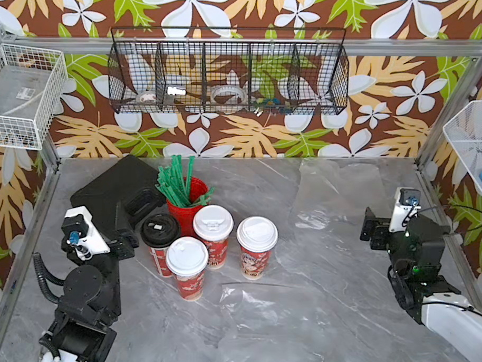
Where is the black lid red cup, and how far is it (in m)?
(158, 230), 0.849 m
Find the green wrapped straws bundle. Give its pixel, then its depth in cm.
(176, 187), 97.0 cm
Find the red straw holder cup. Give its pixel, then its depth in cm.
(197, 187), 98.8 cm
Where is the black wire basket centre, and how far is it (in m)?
(258, 69), 0.977 m
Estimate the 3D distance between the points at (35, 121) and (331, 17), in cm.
70.0
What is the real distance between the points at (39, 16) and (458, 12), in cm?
98.0
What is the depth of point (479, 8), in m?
0.900
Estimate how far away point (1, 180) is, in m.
0.989
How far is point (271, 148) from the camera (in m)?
1.236
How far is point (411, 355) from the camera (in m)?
0.862
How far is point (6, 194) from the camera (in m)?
1.006
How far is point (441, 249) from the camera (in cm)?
64.6
